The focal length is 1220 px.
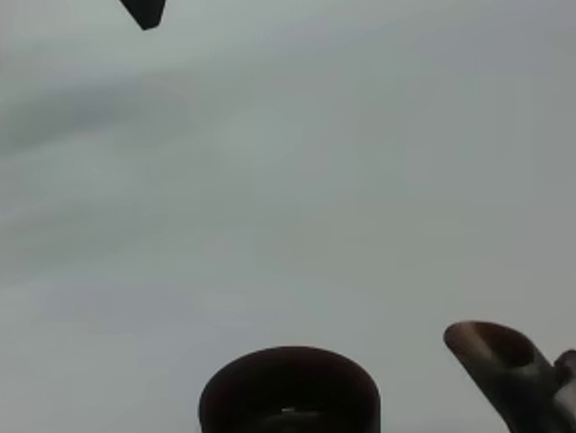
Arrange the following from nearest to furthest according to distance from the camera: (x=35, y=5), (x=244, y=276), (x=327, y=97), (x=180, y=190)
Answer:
(x=244, y=276)
(x=180, y=190)
(x=327, y=97)
(x=35, y=5)

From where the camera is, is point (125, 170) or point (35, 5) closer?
point (125, 170)

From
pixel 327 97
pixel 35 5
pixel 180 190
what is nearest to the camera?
pixel 180 190

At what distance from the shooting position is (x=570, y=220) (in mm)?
466

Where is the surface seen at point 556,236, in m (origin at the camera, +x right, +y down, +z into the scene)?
(0.099, 0.007, 0.458)

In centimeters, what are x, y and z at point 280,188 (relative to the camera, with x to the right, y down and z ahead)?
(-0.3, -1.1, 49.5)

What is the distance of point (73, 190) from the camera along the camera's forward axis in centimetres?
50.0

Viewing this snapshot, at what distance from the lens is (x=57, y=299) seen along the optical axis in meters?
0.44

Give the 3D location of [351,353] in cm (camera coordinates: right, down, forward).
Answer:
(2.1, 4.5, 40.3)

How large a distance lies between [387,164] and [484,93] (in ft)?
0.25

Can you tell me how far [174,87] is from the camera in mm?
580

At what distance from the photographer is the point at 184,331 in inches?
16.46

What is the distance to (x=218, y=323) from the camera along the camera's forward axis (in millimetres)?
420

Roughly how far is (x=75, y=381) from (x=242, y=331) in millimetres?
59

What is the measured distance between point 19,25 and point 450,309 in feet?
1.11

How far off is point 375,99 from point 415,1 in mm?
120

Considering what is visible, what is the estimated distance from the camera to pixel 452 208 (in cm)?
47.8

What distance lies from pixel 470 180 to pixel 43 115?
0.20 metres

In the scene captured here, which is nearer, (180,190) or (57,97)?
(180,190)

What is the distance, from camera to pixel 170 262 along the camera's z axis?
1.485ft

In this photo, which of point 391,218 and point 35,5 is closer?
point 391,218

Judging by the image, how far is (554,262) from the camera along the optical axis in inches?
17.45

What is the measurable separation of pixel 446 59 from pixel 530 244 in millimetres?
163
